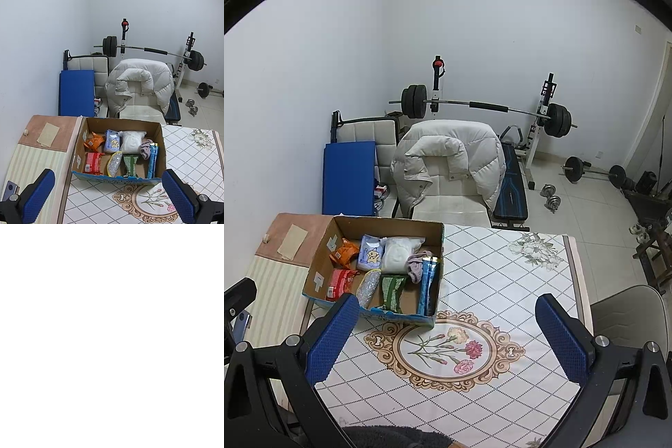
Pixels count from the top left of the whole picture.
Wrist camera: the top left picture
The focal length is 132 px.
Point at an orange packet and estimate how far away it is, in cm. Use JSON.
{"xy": [93, 141], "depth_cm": 55.0}
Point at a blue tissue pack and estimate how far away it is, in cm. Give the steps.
Position in the image: (112, 140)
Endpoints: (111, 153), (113, 131)
Apparent span = sqrt((113 - 111)^2 + (153 - 131)^2) = 22 px
Physical span ≈ 10.1 cm
Distance from the camera = focal length * physical span / apparent span = 132 * 10.1 / 22 = 60.6 cm
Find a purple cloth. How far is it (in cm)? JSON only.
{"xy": [145, 150], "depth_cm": 50.1}
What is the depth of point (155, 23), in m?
1.350
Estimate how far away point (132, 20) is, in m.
1.378
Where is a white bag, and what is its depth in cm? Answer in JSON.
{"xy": [131, 140], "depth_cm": 54.3}
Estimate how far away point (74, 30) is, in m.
1.021
